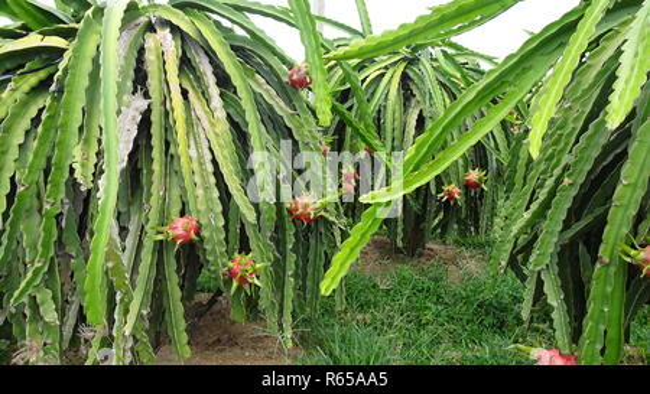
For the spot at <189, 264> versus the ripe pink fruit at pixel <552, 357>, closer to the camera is the ripe pink fruit at pixel <552, 357>.
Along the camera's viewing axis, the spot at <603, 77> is 229 centimetres out.
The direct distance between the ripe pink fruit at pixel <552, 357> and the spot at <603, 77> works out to 75 centimetres.
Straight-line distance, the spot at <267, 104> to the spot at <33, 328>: 109 centimetres.
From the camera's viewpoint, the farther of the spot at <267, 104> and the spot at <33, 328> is the spot at <267, 104>.
